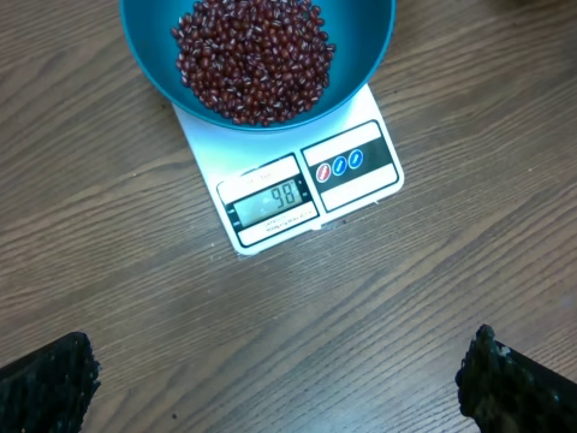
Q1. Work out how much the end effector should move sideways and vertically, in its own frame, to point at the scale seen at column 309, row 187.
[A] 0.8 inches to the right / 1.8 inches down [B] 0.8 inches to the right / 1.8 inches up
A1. A

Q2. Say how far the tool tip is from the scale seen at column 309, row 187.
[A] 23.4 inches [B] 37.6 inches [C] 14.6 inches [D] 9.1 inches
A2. D

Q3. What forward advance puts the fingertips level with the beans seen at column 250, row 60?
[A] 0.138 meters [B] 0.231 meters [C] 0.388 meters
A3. B

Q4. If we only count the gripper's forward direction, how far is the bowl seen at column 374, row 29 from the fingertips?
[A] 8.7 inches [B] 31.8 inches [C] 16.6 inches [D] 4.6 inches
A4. A

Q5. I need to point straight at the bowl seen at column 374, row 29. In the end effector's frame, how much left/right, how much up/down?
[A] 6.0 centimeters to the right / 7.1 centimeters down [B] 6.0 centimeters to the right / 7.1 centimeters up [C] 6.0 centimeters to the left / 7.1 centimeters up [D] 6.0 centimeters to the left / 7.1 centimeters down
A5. B

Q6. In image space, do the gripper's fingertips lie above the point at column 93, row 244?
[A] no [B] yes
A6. A

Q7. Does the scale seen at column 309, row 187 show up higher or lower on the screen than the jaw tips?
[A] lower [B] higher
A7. B

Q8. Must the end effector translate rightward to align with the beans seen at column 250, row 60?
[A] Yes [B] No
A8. B

